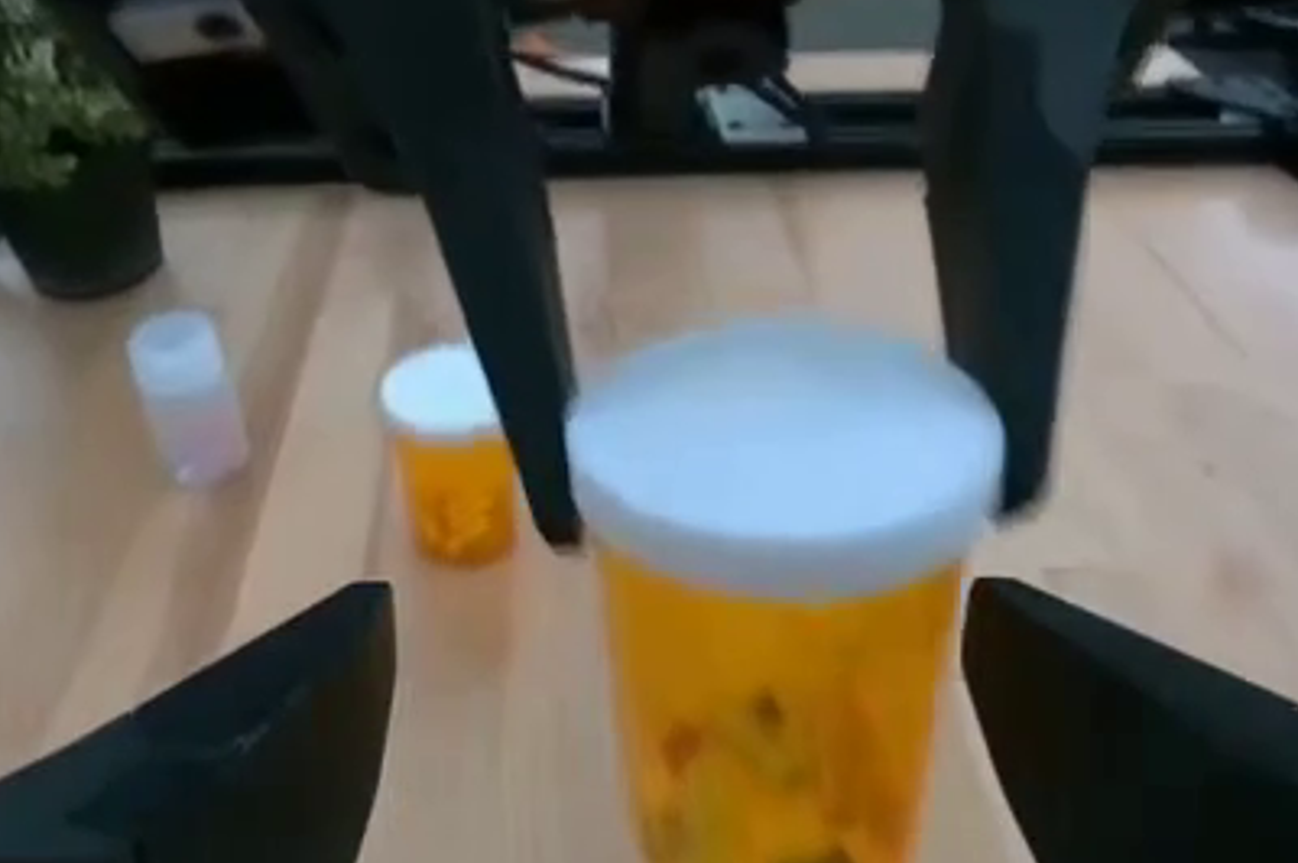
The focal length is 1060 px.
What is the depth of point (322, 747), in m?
0.084
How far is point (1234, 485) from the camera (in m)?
0.400
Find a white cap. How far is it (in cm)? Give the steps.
Location: (786, 449)
Edge pixels: (572, 459), (1001, 459)
Size in the image = 1001 - 572 = 429 px
Physical size ≈ 4.2 cm
Distance = focal length * physical size / size in the image = 1060 * 4.2 / 429 = 10.4 cm
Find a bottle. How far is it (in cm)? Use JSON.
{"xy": [686, 614], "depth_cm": 10.5}
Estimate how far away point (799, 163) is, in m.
0.598
